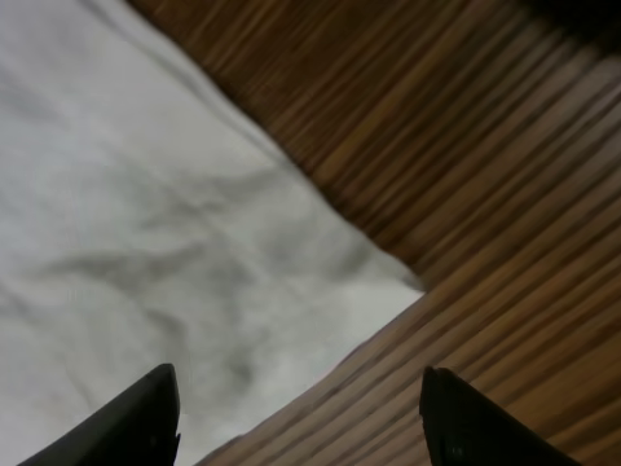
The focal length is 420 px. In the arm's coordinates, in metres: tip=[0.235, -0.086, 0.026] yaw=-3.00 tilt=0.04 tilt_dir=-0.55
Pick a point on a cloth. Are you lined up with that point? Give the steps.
Cloth: pixel (124, 244)
Going straight down, the gripper lands at: (313, 303)
Error right in the image ~ -0.058 m
Error up in the image ~ 0.016 m
Image right, in the arm's axes = (cos(yaw), sin(yaw)) = (cos(-3.00), sin(-3.00)) = (-0.990, -0.141)
Image up, in the arm's axes = (-sin(yaw), cos(yaw)) = (0.141, -0.990)
Move = error right * image right + error up * image up = -0.058 * (-0.990, -0.141) + 0.016 * (0.141, -0.990) = (0.060, -0.008) m
New position = tip + move = (0.235, -0.086) + (0.060, -0.008) = (0.295, -0.094) m
Distance to move = sqrt(0.060**2 + (-0.008)**2) = 0.061 m
Lined up (within 0.02 m)? 0.061 >= 0.02, so no
